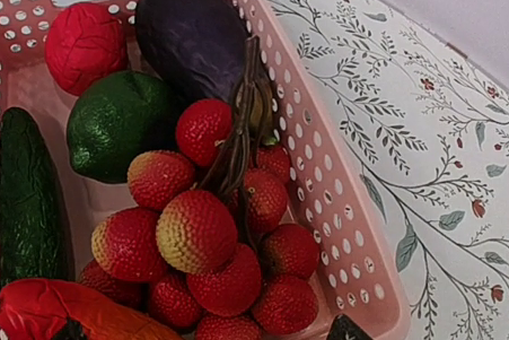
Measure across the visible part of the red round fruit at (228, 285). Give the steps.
True size ≈ 3.6 cm
Edges: (199, 304), (259, 267)
Apparent size = √((259 - 199)² + (304 - 267)²) = 70 px
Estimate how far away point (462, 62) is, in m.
0.343
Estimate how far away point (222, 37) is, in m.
0.239
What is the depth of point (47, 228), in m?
0.208
